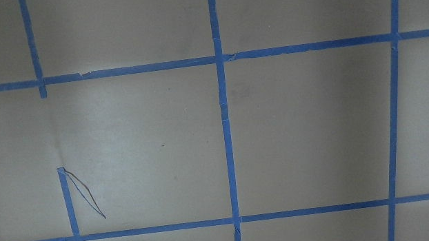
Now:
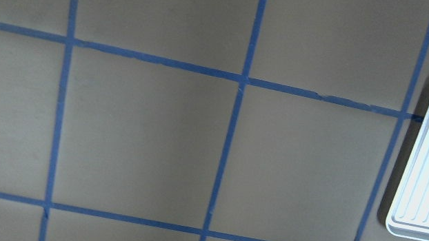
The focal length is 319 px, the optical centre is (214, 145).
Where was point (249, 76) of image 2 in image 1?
[399, 31]
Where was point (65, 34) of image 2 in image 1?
[213, 54]
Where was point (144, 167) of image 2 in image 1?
[317, 156]
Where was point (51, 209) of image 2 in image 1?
[241, 223]
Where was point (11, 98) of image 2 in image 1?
[179, 132]
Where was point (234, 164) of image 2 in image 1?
[406, 123]
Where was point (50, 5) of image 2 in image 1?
[193, 32]
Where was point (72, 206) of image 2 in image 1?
[258, 215]
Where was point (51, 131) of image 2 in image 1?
[222, 150]
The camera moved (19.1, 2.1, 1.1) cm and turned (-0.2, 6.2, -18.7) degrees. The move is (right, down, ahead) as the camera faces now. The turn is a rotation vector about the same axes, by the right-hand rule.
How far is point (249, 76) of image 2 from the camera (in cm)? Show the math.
Same point in image 1: (399, 31)
Lens distortion: small
Corrected for the turn = (399, 31) rotated by (0.2, -6.2, 18.7) degrees = (381, 93)
Parallax in x = 381 − 249 = 132 px
Pixels from centre = 381 − 214 = 167 px
Depth = (focal length × move right − pixels from centre × move ahead) ÷ parallax = (319 × 19.1 − 167 × 1.1) ÷ 132 = (6092.9 − 183.7) ÷ 132 = 5909.2 ÷ 132 = 44.8 cm
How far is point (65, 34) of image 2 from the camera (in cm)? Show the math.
Same point in image 1: (213, 54)
Lens distortion: small
Corrected for the turn = (213, 54) rotated by (0.2, -6.2, 18.7) degrees = (209, 52)
Parallax in x = 209 − 65 = 144 px
Pixels from centre = 209 − 214 = -5 px
Depth = (focal length × move right − pixels from centre × move ahead) ÷ parallax = (319 × 19.1 − (-5) × 1.1) ÷ 144 = (6092.9 − (-5.5)) ÷ 144 = 6098.4 ÷ 144 = 42.3 cm
